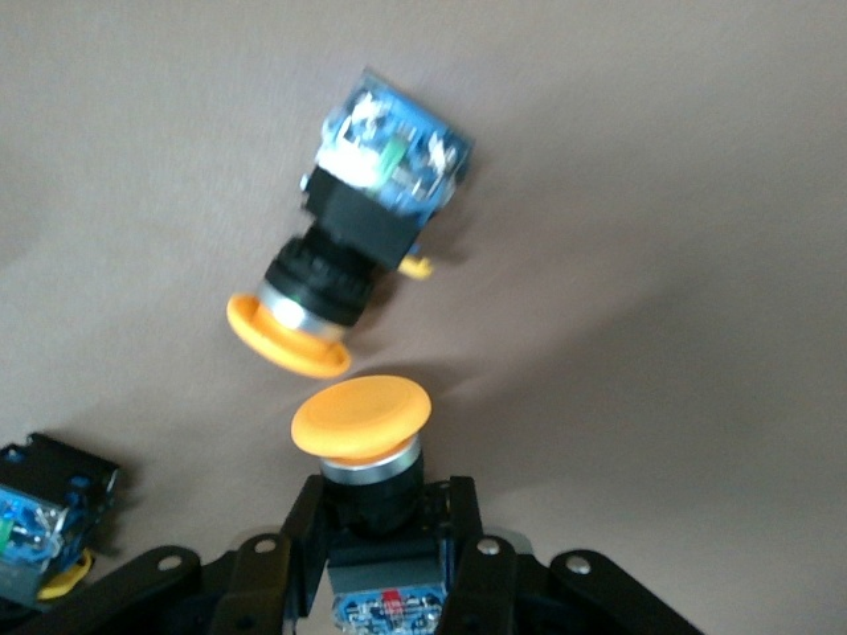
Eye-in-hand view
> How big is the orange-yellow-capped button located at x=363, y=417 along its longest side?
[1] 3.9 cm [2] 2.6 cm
[1]
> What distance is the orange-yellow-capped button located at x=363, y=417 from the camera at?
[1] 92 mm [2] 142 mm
[2]
